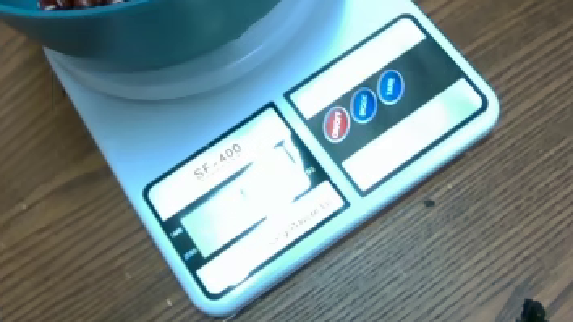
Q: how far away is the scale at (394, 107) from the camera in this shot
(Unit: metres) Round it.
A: 0.23 m
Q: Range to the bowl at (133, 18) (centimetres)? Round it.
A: 16 cm
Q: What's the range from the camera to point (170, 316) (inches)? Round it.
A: 9 in
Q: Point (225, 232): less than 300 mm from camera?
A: yes
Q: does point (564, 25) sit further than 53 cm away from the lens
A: no
